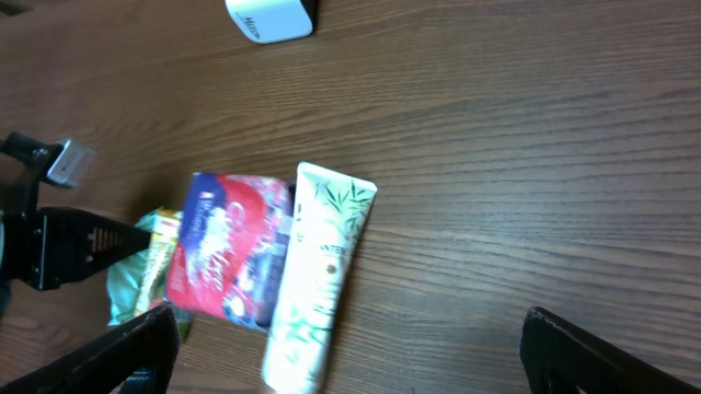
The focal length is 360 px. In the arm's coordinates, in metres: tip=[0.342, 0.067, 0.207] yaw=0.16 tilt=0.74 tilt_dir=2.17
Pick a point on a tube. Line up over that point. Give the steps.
Tube: pixel (334, 196)
Going straight down, the gripper lands at: (442, 293)
Error right in the image: about -0.082 m
Error up in the image: about 0.079 m
Image right, in the arm's axes = (cos(yaw), sin(yaw)) = (cos(0.16), sin(0.16)) = (0.987, 0.159)
Image up, in the arm's axes = (-sin(yaw), cos(yaw)) = (-0.159, 0.987)
Move = error right * image right + error up * image up = -0.082 * (0.987, 0.159) + 0.079 * (-0.159, 0.987) = (-0.093, 0.065) m
Target = tip + move = (0.342, 0.067) + (-0.093, 0.065) = (0.249, 0.132) m
Length of the move = sqrt((-0.093)^2 + 0.065^2) = 0.113 m
Lined up already (within 0.02 m)? 0.113 >= 0.02, so no
